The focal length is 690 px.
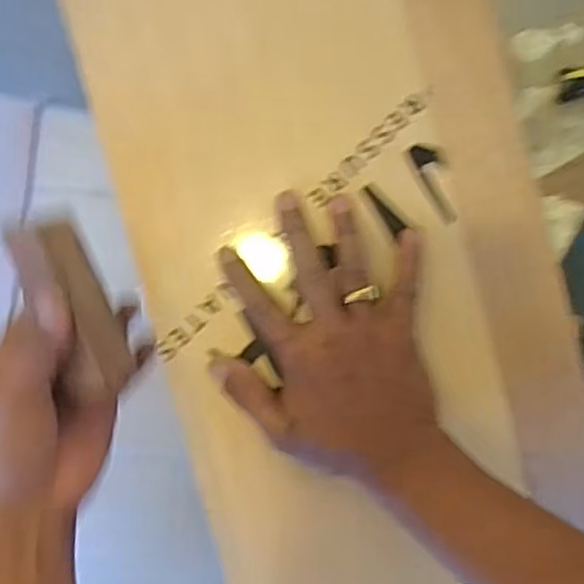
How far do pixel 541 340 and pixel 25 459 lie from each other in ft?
1.062

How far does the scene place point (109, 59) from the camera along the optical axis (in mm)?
439

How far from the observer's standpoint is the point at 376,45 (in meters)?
0.446

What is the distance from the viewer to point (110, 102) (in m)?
0.441

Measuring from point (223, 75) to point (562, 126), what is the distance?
244 millimetres

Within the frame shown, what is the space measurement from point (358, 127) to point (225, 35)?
0.103 meters

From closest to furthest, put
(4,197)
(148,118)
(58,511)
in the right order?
1. (58,511)
2. (148,118)
3. (4,197)

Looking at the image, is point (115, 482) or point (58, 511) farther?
point (115, 482)

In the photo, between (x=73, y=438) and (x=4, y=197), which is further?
(x=4, y=197)

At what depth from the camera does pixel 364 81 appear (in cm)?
44.8

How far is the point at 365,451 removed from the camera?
1.348 feet

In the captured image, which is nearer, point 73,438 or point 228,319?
point 73,438

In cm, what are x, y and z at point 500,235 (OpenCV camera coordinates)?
(14.0, -3.8, 45.0)

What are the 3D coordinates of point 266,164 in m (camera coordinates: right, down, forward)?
(-0.016, -0.083, 0.450)

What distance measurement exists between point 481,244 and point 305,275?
120mm

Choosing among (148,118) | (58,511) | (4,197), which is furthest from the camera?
(4,197)

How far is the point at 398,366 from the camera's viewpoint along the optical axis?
42.8 cm

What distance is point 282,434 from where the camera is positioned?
0.424 meters

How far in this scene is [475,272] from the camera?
0.452 m

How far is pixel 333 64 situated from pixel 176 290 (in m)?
0.179

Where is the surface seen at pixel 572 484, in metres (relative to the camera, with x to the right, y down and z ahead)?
(0.191, 0.131, 0.452)

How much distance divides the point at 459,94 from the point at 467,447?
236mm

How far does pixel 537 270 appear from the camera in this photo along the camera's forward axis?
1.474 ft
